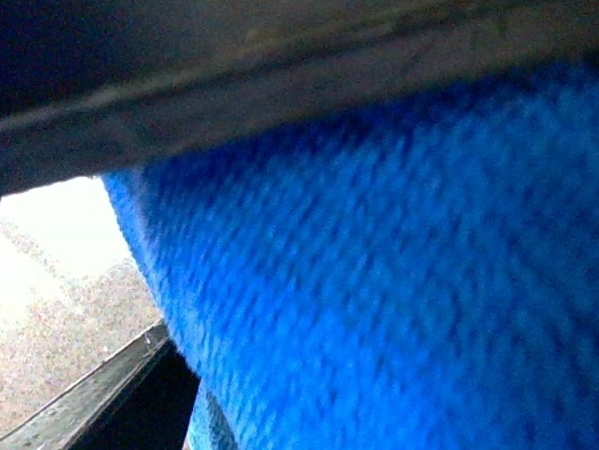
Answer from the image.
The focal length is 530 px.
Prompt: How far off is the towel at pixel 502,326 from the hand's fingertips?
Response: 1.9 inches

